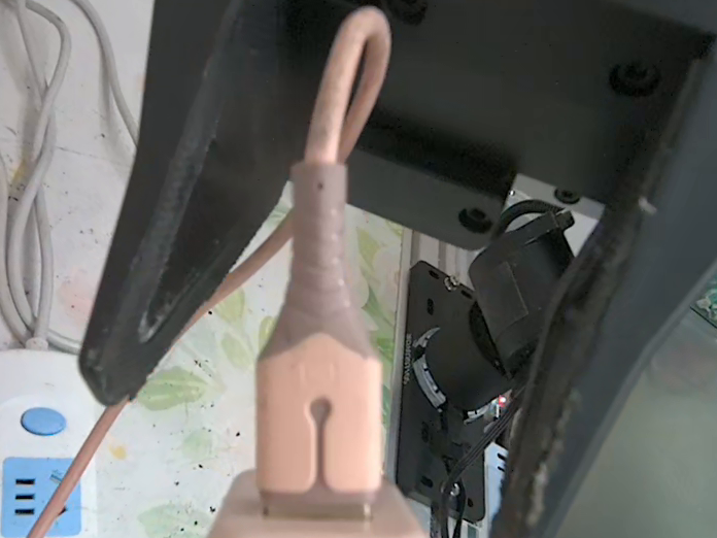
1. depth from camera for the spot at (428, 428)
48.8 cm.
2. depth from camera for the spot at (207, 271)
13.0 cm.
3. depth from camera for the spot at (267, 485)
7.6 cm.
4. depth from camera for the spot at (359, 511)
7.6 cm.
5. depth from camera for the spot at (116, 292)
10.2 cm.
